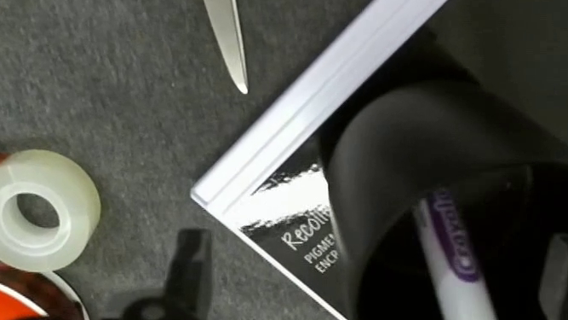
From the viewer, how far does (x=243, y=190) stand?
284 millimetres

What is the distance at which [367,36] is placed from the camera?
0.863 ft

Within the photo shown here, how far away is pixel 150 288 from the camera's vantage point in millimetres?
307

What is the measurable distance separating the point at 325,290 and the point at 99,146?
0.127m

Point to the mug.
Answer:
(417,141)

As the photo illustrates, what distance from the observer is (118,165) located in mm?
289

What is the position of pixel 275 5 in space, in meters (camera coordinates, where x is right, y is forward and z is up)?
(-0.004, 0.265, 0.065)

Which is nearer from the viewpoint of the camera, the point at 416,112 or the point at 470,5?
the point at 416,112

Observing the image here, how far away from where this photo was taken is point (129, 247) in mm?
303

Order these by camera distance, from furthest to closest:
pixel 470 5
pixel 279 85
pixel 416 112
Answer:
pixel 279 85
pixel 470 5
pixel 416 112

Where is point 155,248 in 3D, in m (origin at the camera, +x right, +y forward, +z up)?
(-0.063, 0.303, -0.044)

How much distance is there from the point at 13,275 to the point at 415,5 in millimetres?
219

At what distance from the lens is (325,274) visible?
297 mm

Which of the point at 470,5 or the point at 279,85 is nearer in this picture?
the point at 470,5

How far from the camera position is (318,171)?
28.1 cm

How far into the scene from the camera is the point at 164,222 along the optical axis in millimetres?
298

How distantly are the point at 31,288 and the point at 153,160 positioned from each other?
8.5 cm

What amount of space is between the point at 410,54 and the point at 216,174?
9.8 centimetres
